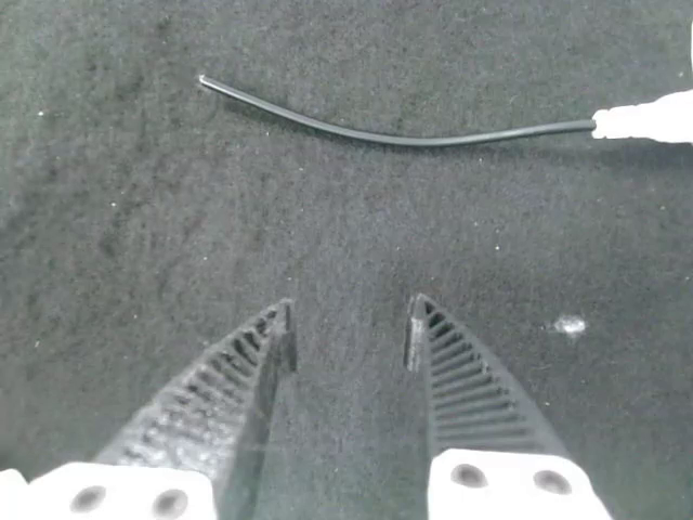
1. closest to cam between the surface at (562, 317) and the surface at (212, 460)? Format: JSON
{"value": "surface at (212, 460)"}
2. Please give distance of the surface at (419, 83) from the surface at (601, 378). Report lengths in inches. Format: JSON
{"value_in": 4.3}
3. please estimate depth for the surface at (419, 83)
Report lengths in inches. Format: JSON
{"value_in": 6.6}
